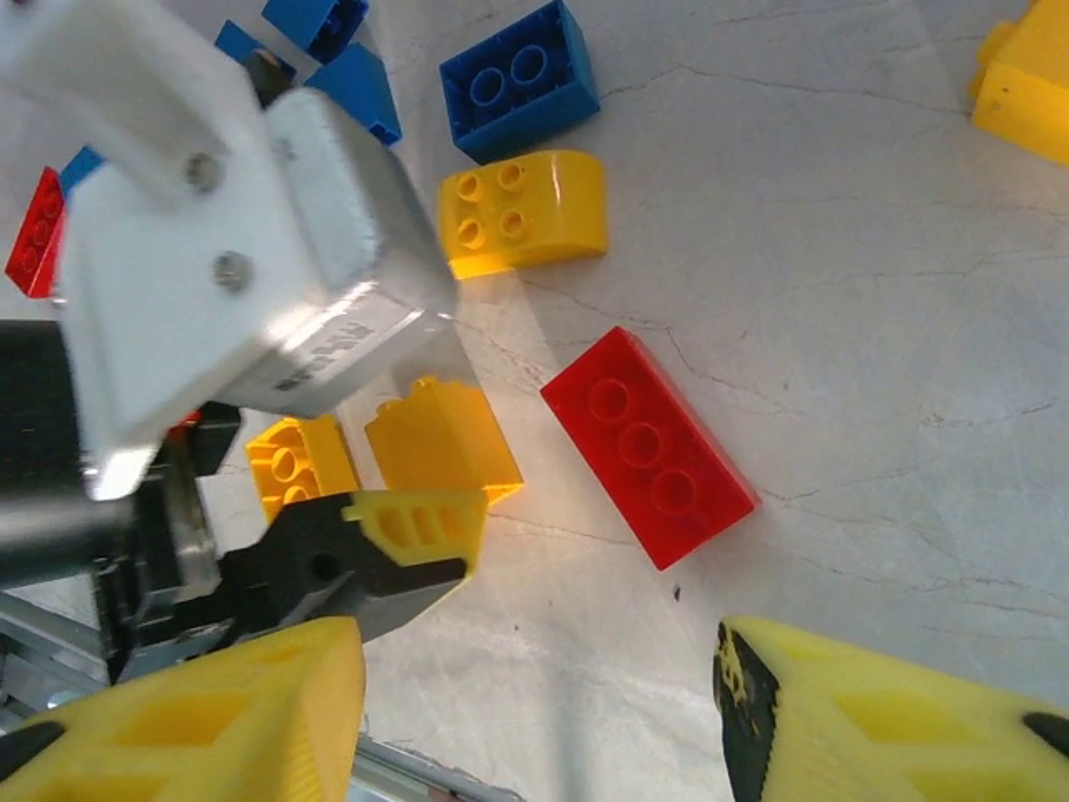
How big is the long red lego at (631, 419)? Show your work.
Real size ~ 6.3 cm
Opposite edges: (586, 351), (710, 537)
Size in the image = sqrt((710 - 586)**2 + (537 - 351)**2) = 224 px
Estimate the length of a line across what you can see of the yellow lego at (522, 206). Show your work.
Real size ~ 3.4 cm
Opposite edges: (514, 159), (533, 263)
Size in the image = sqrt((533 - 514)**2 + (263 - 159)**2) = 106 px
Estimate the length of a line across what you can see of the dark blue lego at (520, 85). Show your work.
Real size ~ 5.0 cm
Opposite edges: (450, 123), (586, 51)
Size in the image = sqrt((586 - 450)**2 + (123 - 51)**2) = 154 px
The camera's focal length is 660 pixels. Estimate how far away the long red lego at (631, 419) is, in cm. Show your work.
Distance from the camera = focal length * real size / size in the image = 660 * 6.3 / 224 = 18.6 cm
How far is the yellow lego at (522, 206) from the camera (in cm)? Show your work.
Distance from the camera = focal length * real size / size in the image = 660 * 3.4 / 106 = 21.2 cm
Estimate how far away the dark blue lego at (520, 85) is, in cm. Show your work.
Distance from the camera = focal length * real size / size in the image = 660 * 5.0 / 154 = 21.4 cm
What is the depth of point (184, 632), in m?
0.133
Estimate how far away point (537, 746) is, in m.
0.217
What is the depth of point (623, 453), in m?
0.189
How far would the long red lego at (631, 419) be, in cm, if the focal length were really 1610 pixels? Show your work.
Distance from the camera = focal length * real size / size in the image = 1610 * 6.3 / 224 = 45.3 cm
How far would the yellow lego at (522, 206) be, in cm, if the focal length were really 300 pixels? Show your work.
Distance from the camera = focal length * real size / size in the image = 300 * 3.4 / 106 = 9.6 cm
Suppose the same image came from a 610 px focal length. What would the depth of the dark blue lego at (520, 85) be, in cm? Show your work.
Distance from the camera = focal length * real size / size in the image = 610 * 5.0 / 154 = 19.8 cm
